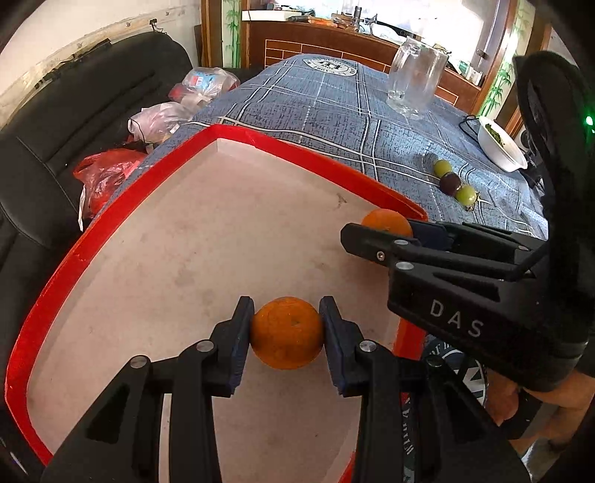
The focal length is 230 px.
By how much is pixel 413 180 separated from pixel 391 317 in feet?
0.542

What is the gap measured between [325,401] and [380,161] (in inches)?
9.24

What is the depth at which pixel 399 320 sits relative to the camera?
5.08 inches

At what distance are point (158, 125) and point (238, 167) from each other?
59.5 centimetres

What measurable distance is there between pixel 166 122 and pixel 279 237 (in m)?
0.653

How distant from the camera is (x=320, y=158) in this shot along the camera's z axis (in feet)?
0.563

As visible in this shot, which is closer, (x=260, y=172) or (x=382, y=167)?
(x=260, y=172)

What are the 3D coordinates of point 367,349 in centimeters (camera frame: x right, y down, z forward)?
(3.0, 3.8, 7.3)

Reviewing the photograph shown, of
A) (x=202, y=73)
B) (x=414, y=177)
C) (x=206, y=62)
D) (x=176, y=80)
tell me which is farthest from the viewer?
(x=206, y=62)

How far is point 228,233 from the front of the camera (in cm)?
15.3

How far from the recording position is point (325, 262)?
151mm

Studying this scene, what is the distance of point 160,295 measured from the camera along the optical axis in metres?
0.123

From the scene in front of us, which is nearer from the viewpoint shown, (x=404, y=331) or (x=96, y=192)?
(x=404, y=331)

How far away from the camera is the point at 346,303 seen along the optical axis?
5.39 inches

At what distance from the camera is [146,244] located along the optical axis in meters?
0.138

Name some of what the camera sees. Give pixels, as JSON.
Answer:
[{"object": "red tray", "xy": [52, 284]}]

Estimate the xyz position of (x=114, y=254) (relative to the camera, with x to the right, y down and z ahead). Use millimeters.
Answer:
(-119, 8, 127)

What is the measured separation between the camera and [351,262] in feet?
0.501
